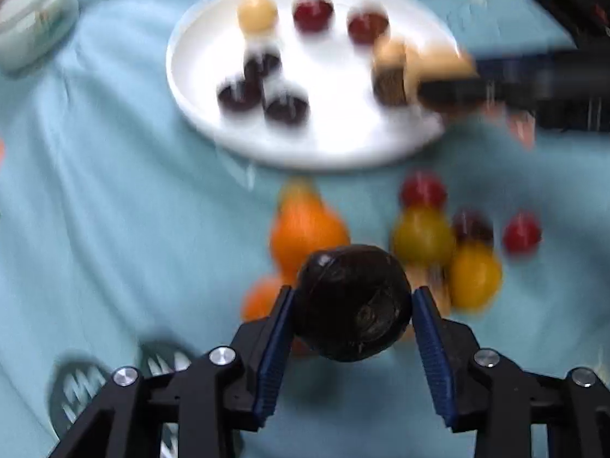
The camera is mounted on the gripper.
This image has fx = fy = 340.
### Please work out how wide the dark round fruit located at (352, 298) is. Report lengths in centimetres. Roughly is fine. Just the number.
4

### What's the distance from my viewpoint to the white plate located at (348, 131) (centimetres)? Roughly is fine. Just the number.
25

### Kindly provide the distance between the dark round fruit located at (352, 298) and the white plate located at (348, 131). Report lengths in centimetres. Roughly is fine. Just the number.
17

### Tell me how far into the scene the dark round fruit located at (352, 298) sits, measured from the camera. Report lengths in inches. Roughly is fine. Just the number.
4

